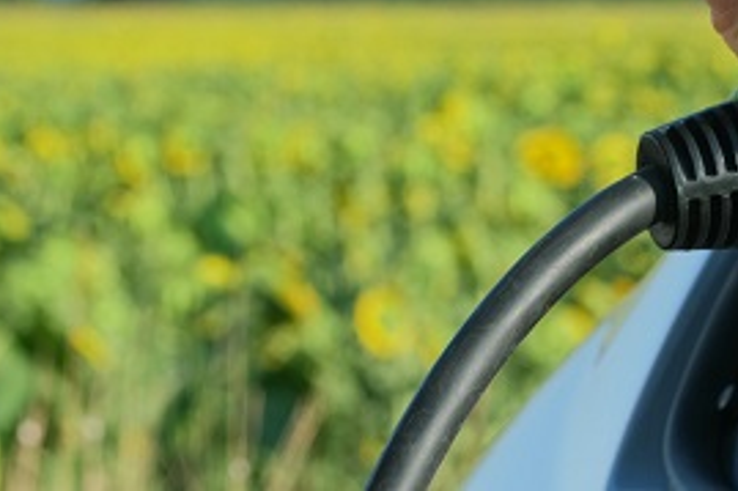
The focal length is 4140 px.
Input: I want to know how far the ribbed black grip is from the camera.
[A] 2.6ft
[B] 4.7ft
Output: B
